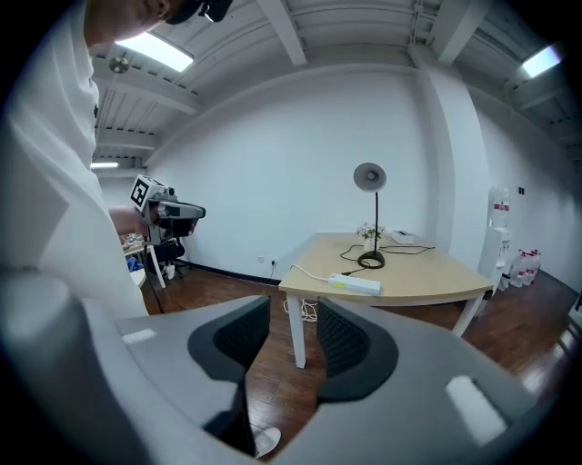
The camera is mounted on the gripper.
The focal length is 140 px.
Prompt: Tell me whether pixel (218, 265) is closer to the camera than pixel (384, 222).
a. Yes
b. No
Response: b

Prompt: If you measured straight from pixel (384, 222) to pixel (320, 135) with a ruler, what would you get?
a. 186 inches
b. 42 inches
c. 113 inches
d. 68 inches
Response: b

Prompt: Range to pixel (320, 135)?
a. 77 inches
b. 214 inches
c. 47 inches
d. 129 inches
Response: c

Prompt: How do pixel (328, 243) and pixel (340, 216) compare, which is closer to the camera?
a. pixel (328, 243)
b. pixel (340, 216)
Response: a

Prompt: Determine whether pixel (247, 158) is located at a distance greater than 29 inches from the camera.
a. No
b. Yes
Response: b

